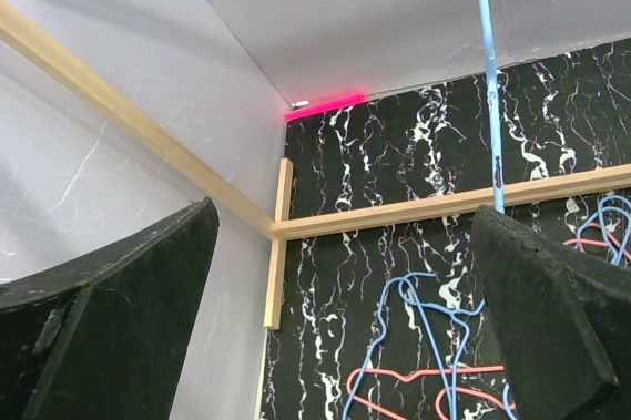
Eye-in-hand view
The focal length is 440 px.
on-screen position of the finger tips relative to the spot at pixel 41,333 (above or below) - above
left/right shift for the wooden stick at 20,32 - 25.3 centimetres left
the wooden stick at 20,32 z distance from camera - 33.3 centimetres
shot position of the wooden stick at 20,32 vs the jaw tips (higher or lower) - higher
